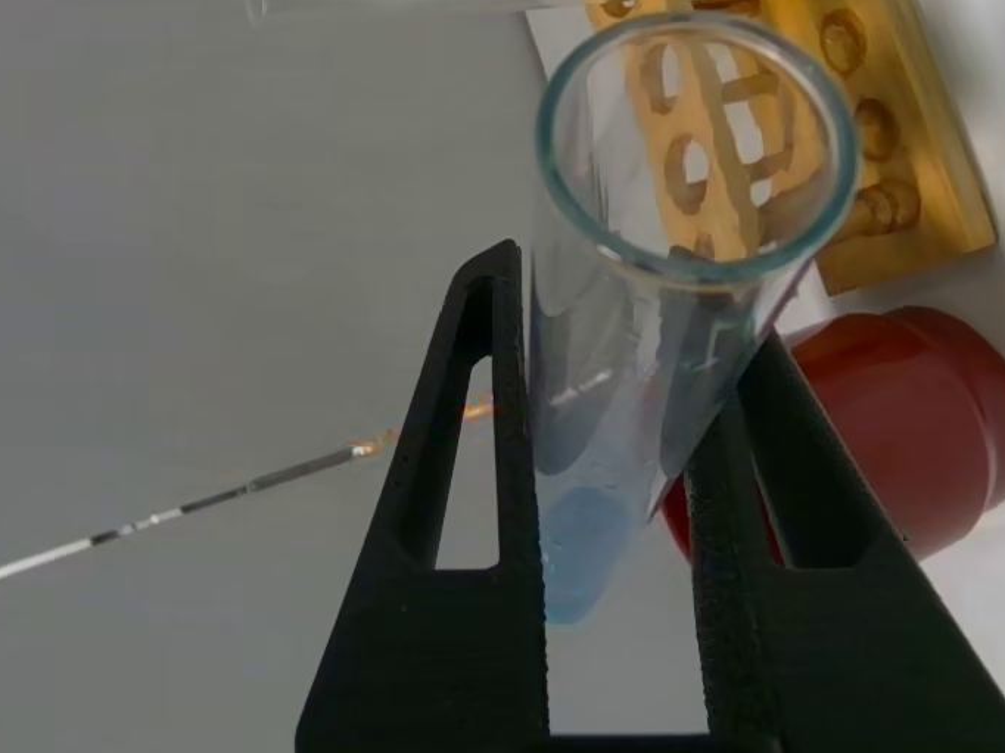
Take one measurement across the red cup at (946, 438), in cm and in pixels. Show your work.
Real size ≈ 6.6 cm
Endpoints: (871, 314), (988, 508)
Apparent size = √((988 − 871)² + (508 − 314)²) = 227 px
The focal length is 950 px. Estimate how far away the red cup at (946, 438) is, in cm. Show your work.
Depth = focal length × real size ÷ apparent size = 950 × 6.6 ÷ 227 = 27.6 cm
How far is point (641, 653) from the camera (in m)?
0.45
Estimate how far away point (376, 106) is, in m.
0.45
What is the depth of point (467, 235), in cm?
45.7
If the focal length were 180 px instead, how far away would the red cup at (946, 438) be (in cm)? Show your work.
Depth = focal length × real size ÷ apparent size = 180 × 6.6 ÷ 227 = 5.2 cm
